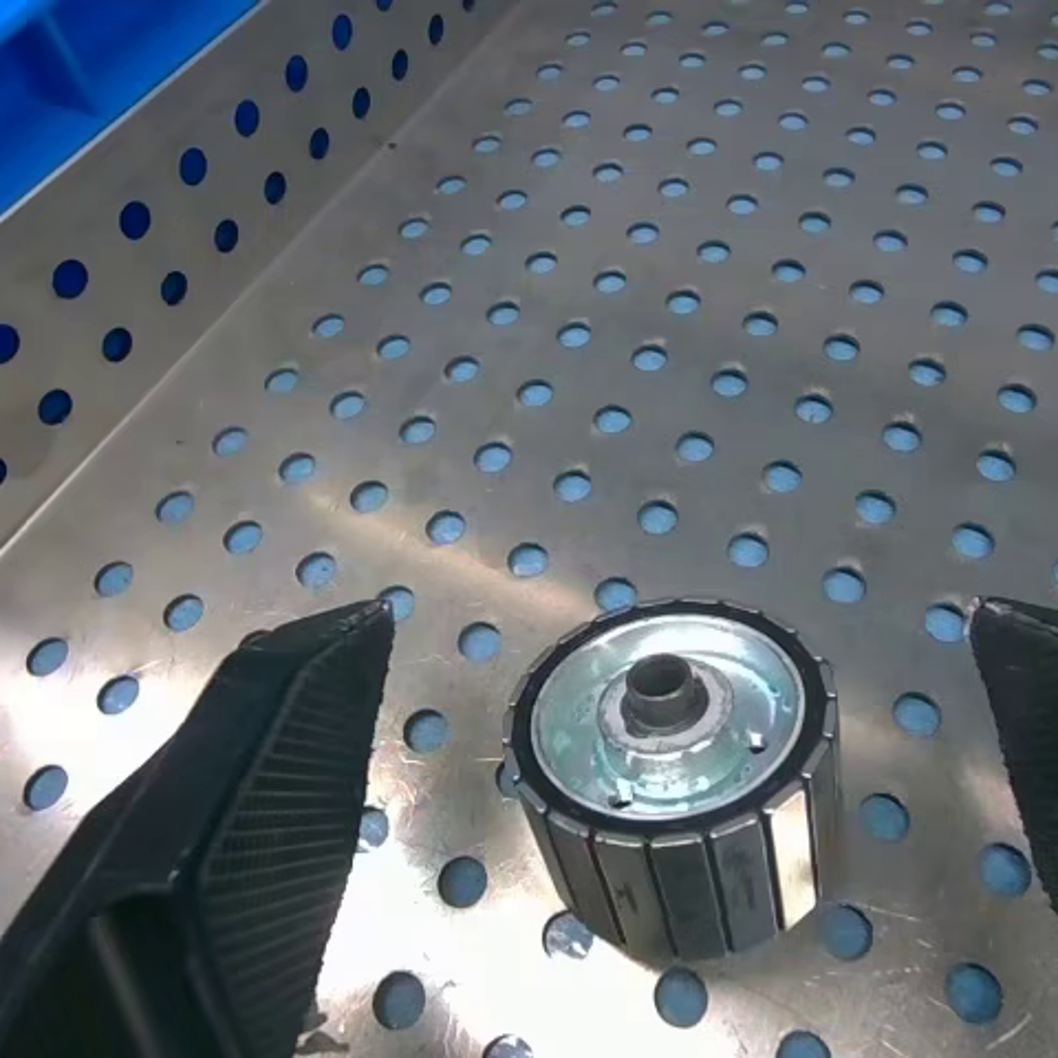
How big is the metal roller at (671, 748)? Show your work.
Physical span ≈ 4.7 cm
Endpoints: (671, 602), (671, 955)
Span in the image = 955 − 602 = 353 px
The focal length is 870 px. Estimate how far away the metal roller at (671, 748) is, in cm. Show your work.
Depth = focal length × physical span / span in the image = 870 × 4.7 / 353 = 11.6 cm
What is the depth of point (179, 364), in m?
0.192
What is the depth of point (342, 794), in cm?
8.3
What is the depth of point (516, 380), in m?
0.179
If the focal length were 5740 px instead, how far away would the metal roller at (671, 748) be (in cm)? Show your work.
Depth = focal length × physical span / span in the image = 5740 × 4.7 / 353 = 76.4 cm
